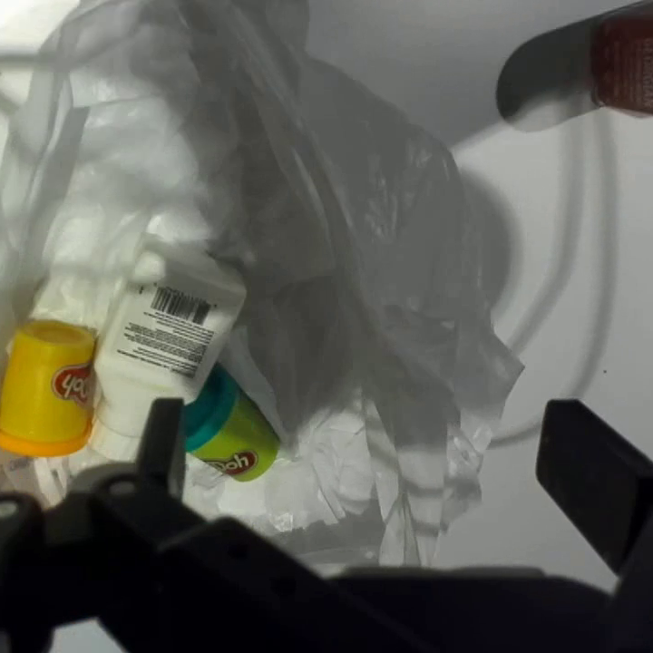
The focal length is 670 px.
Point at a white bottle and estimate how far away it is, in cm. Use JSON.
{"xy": [182, 296], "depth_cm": 31.4}
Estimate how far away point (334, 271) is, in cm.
34.9
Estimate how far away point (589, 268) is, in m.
0.390
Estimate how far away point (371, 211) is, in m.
0.341
